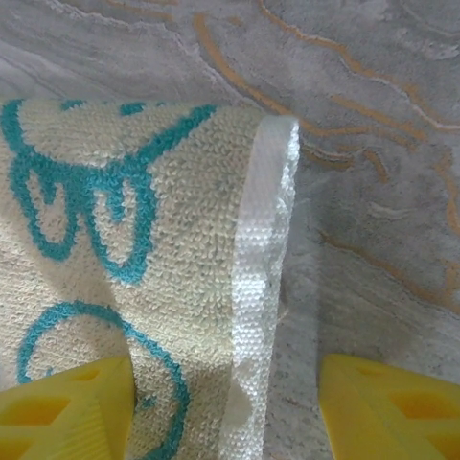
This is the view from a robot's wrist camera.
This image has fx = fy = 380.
What left-right shift would put the TCP in line with the towel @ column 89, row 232 in millimetres?
31 to the left
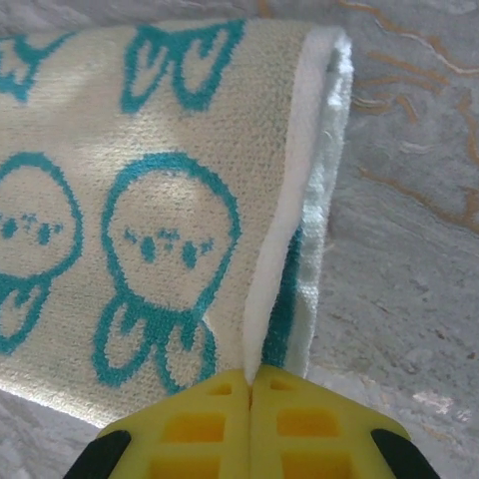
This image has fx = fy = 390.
What left-right shift would put the TCP in line with the towel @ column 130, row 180 in millimetres?
34 to the left
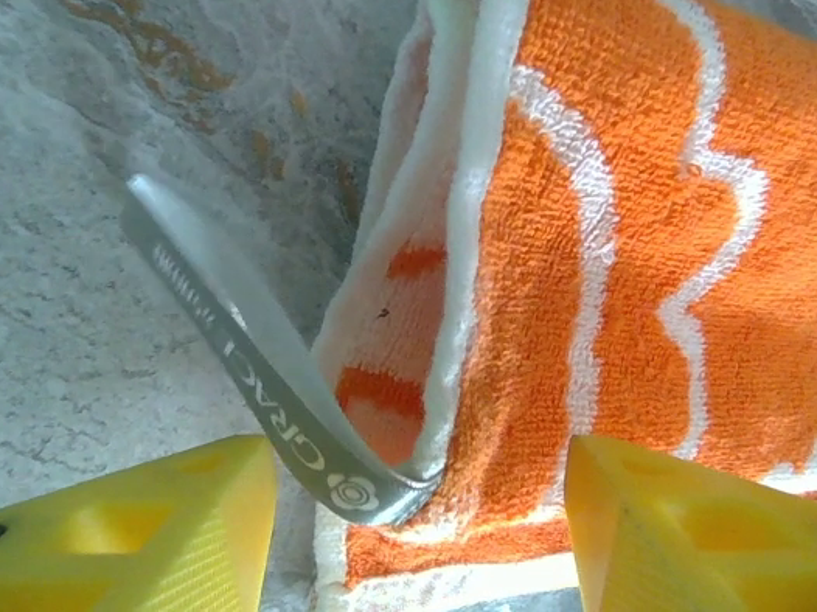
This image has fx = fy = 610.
What left-right shift would put the TCP in line with the towel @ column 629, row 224 in millimetres?
35 to the right
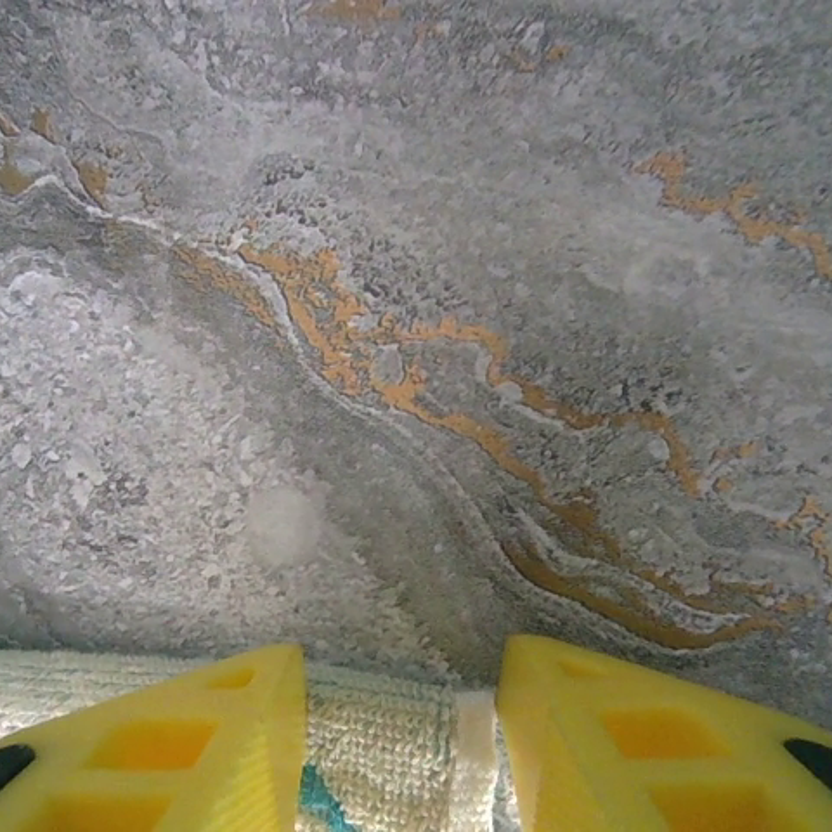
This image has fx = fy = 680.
What left-right shift would put the TCP in line with the cream-and-teal towel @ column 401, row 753 in millimetres?
1 to the left
